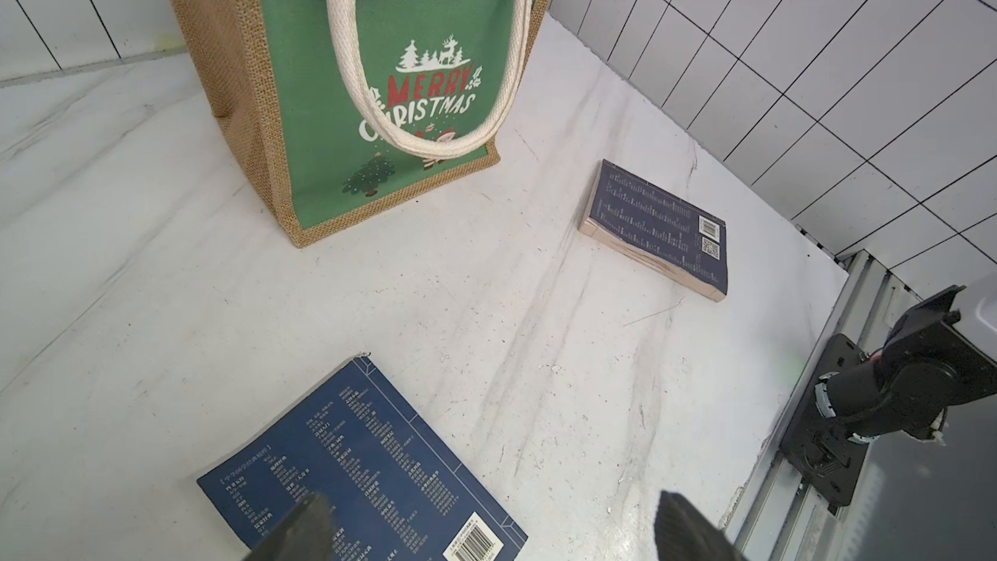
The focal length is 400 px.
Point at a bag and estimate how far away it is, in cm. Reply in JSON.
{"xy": [361, 81], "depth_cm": 23.2}
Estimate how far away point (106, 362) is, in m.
0.278
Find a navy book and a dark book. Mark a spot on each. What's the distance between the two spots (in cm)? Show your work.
Navy book: at (428, 541), depth ≈ 26.9 cm
Dark book: at (637, 219), depth ≈ 47.7 cm
Gap in the image plane ≈ 32.3 cm
Depth gap = 47.7 - 26.9 = 20.8 cm
Distance = √(gap in the image plane² + depth gap²) = √(32.3² + 20.8²) = 38.4 cm
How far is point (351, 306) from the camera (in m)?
0.345
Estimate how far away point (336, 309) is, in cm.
34.1
